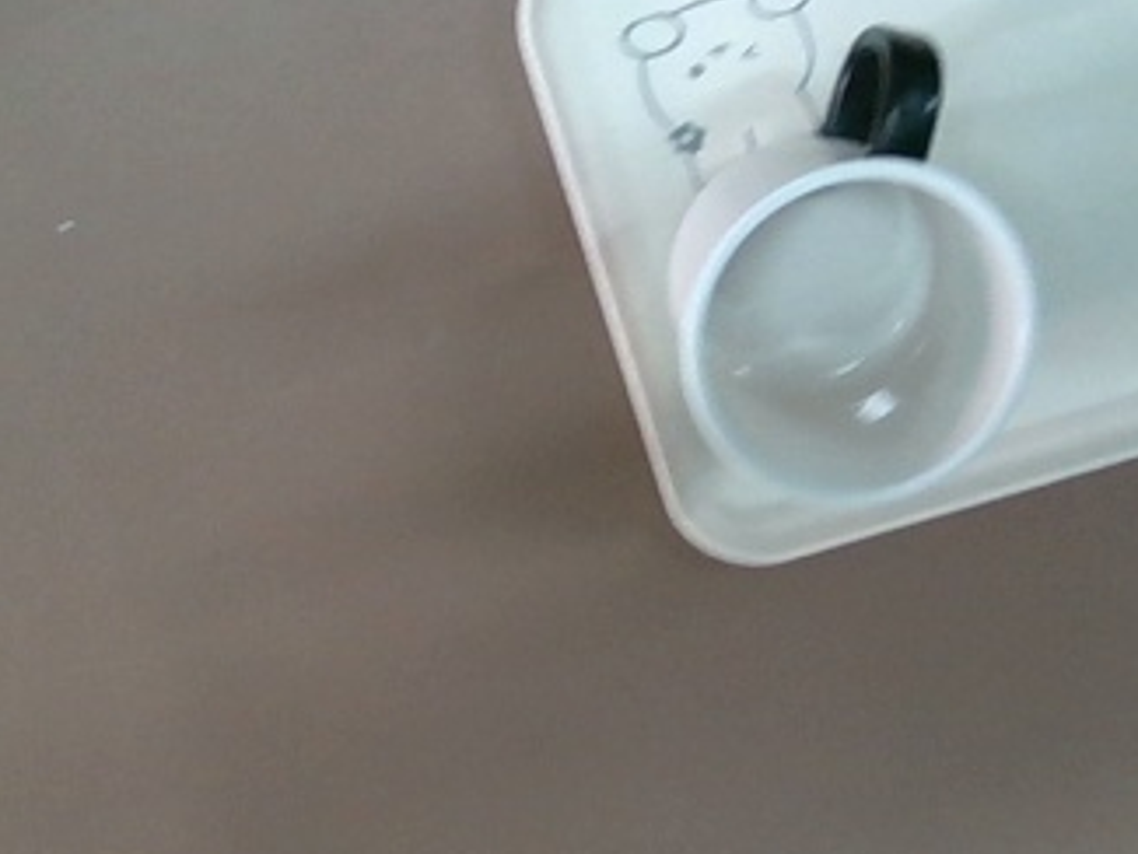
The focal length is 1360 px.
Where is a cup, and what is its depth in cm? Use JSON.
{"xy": [849, 288], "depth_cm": 43.8}
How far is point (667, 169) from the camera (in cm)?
42.7
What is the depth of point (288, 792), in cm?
49.9
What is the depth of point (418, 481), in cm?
46.0
